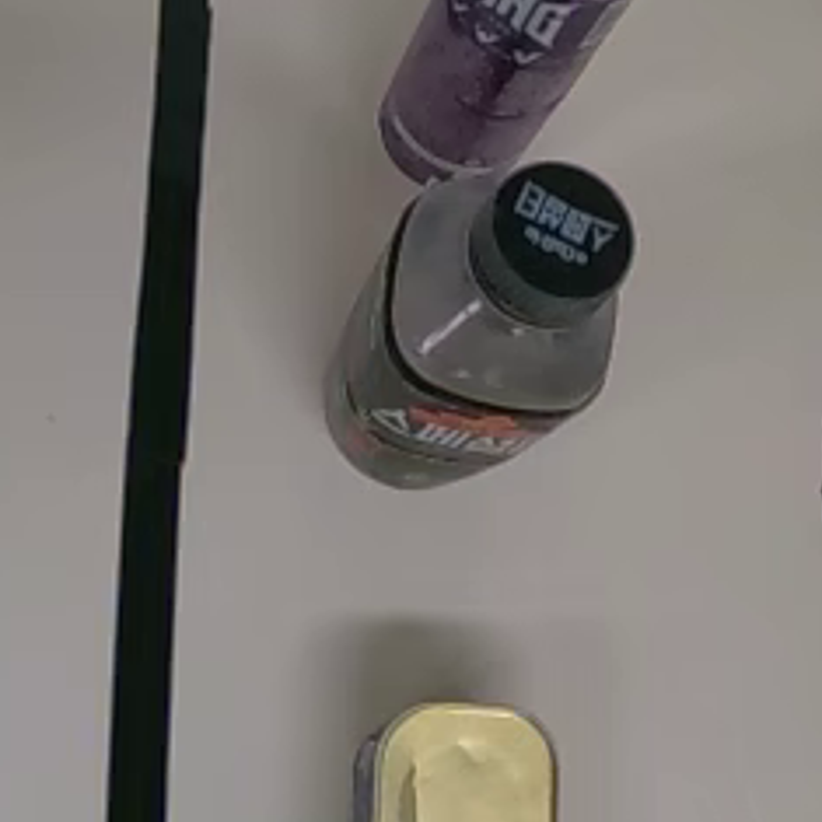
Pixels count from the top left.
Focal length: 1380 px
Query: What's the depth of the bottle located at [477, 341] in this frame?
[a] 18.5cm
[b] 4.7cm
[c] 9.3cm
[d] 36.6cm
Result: [d]
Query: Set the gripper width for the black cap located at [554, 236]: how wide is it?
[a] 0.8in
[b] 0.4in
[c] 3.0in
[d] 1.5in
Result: [d]
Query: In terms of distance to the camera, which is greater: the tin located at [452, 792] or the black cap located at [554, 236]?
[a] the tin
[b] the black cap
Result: [a]
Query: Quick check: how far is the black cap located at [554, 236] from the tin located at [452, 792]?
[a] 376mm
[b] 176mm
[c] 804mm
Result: [b]
